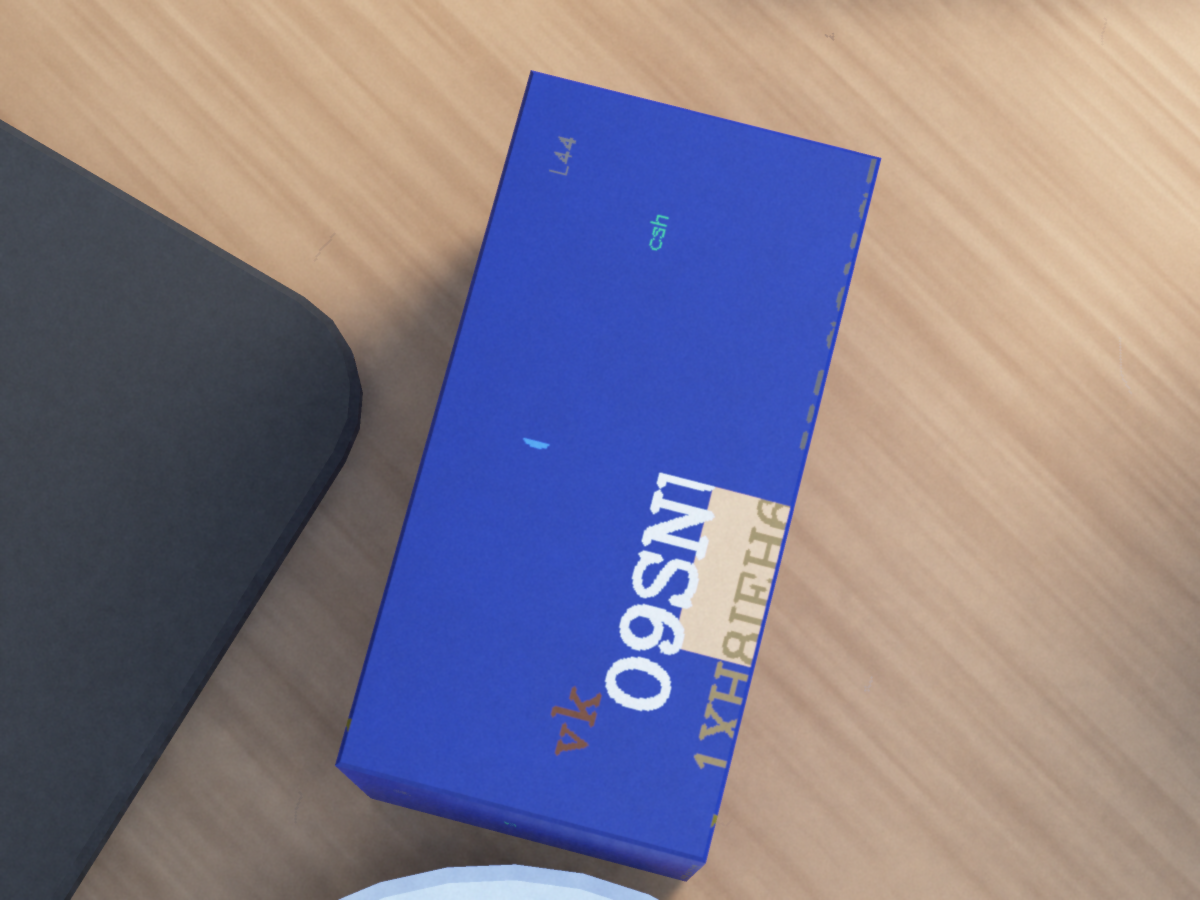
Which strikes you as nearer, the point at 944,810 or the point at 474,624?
the point at 474,624

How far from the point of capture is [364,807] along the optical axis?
52.6 centimetres

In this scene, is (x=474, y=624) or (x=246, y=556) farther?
(x=246, y=556)

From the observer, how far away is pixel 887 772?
20.81 inches

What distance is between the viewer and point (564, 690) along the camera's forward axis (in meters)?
0.449

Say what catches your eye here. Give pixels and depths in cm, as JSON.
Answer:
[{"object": "box", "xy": [610, 478], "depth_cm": 45.7}]

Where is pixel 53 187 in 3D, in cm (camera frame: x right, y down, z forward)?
(-11.7, -5.6, 54.3)

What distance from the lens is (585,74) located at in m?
0.560

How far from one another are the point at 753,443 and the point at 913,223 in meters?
0.113

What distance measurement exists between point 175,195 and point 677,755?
0.186 meters

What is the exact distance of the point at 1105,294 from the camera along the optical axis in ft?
1.806

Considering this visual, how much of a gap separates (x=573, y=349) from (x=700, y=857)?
9.4 cm

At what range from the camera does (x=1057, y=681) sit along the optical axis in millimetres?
533

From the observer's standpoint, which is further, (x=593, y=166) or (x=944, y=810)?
(x=944, y=810)

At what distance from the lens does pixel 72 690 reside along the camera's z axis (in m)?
0.520

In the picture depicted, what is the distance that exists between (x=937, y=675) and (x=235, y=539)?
150 mm

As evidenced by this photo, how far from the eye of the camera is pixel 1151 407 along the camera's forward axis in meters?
0.545

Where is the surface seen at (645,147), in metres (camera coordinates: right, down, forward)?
(0.008, -0.056, 0.470)
